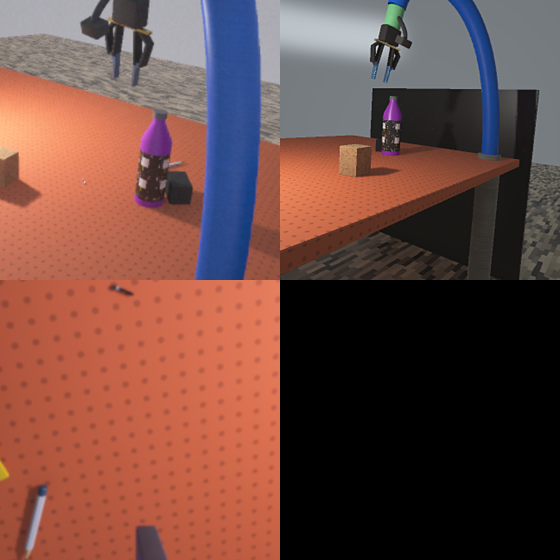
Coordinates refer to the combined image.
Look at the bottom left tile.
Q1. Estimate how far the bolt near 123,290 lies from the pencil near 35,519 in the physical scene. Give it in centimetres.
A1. 25.0 centimetres

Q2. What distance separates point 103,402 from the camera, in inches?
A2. 15.9 inches

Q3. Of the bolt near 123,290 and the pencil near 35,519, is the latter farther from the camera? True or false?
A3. True

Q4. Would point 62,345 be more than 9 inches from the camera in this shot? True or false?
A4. True

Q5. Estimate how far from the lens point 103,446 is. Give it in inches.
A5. 16.8 inches

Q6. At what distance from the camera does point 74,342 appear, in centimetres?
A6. 37.0 centimetres

